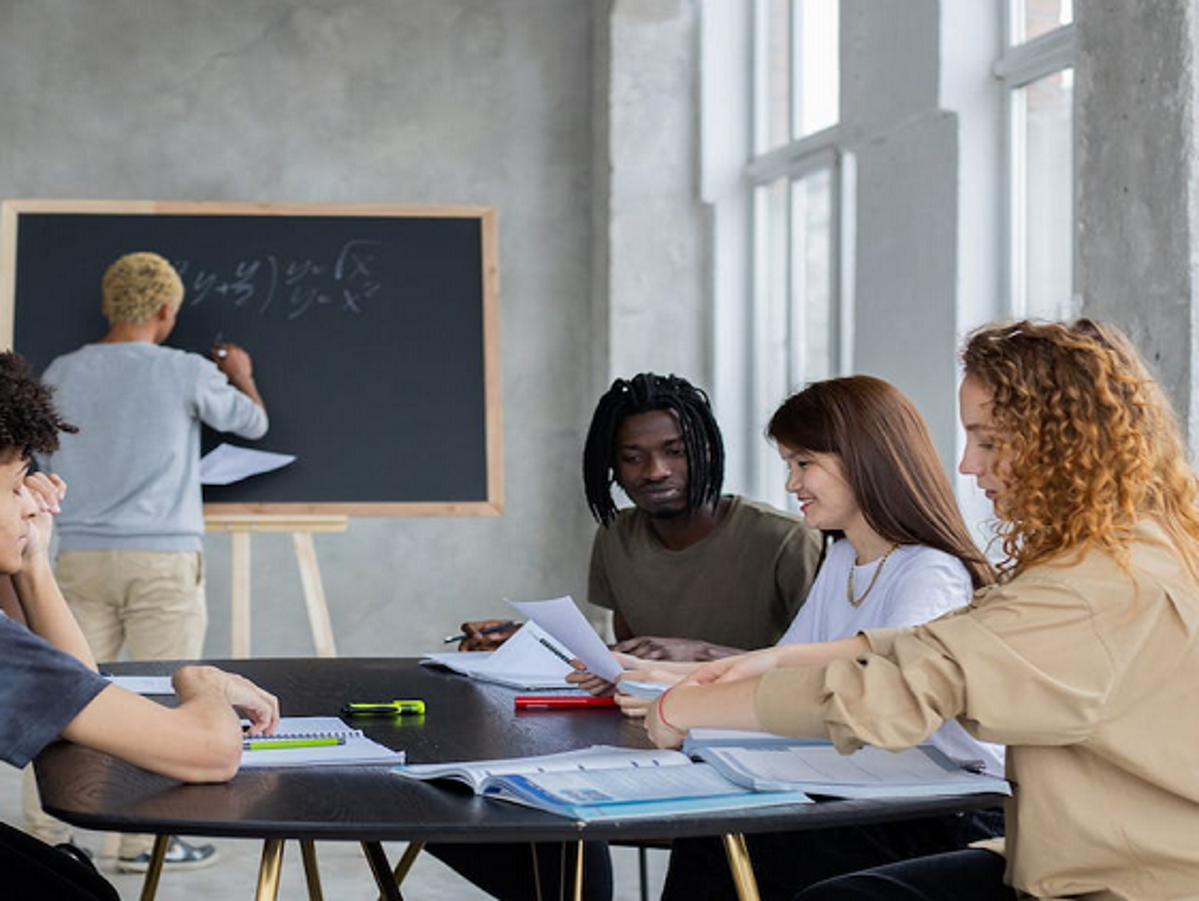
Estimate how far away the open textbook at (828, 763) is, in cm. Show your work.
Endpoints: (698, 759), (1002, 775)
True size ~ 33.3 cm
Apparent size = sqrt((1002 - 698)**2 + (775 - 759)**2) = 304 px
Focal length ~ 1750 px
Depth = focal length * true size / apparent size = 1750 * 33.3 / 304 = 191.7 cm
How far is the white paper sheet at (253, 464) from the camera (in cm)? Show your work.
Endpoints: (200, 483), (294, 455)
True size ~ 27.0 cm
Apparent size = sqrt((294 - 200)**2 + (483 - 455)**2) = 98 px
Depth = focal length * true size / apparent size = 1750 * 27.0 / 98 = 482.1 cm
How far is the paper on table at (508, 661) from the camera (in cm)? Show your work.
Endpoints: (425, 656), (573, 656)
True size ~ 23.9 cm
Apparent size = 573 - 425 = 148 px
Depth = focal length * true size / apparent size = 1750 * 23.9 / 148 = 282.6 cm
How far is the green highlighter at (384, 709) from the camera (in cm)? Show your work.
Endpoints: (341, 711), (426, 707)
True size ~ 11.6 cm
Apparent size = sqrt((426 - 341)**2 + (711 - 707)**2) = 85 px
Depth = focal length * true size / apparent size = 1750 * 11.6 / 85 = 238.8 cm
